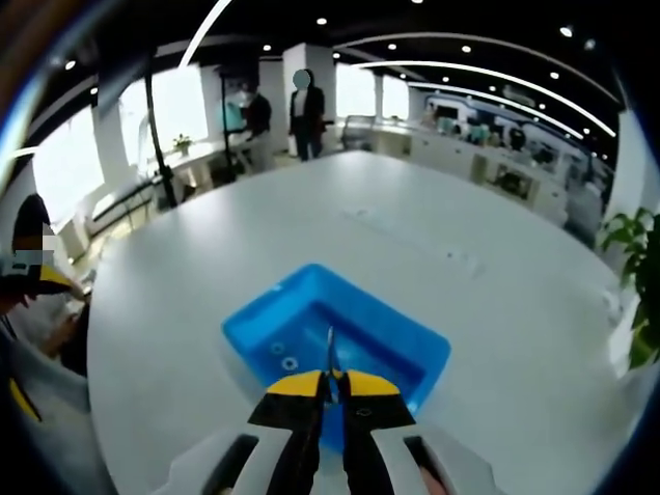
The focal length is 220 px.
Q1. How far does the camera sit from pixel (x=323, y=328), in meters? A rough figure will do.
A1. 0.23 meters.

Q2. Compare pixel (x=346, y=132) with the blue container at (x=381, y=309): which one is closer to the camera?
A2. The blue container at (x=381, y=309) is closer to the camera.

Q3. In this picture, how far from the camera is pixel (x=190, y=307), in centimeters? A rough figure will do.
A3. It's about 25 centimeters away.

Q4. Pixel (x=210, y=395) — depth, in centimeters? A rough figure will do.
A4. 16 centimeters, roughly.

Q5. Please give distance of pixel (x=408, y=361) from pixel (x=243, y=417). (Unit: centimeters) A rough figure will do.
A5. I get 17 centimeters.

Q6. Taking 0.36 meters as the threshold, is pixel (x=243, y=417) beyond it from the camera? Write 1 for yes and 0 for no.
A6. 0

